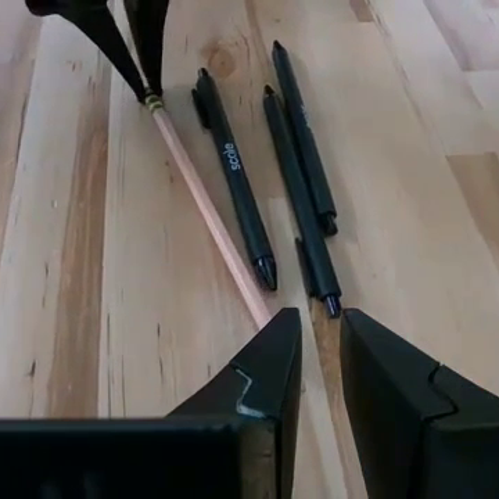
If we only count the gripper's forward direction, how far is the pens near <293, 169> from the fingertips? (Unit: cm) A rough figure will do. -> 13cm
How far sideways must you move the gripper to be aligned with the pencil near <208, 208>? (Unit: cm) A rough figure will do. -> 5cm left
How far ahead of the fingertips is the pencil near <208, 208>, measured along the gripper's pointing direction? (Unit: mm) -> 112mm
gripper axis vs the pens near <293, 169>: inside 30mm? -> Yes
